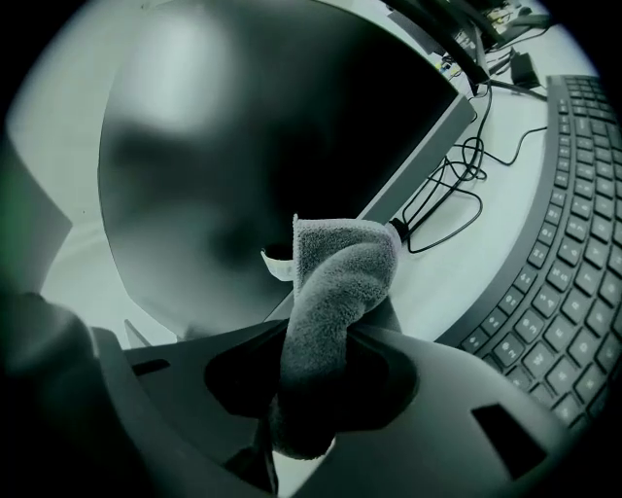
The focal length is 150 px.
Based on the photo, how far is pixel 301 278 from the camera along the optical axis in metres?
0.10

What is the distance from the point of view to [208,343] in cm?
5.2

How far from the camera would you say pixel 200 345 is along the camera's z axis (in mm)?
49

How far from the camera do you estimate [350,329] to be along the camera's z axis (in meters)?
0.08

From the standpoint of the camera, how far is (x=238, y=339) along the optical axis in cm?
6.1

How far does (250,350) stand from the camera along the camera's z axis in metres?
0.06

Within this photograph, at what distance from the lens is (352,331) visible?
3.02 inches
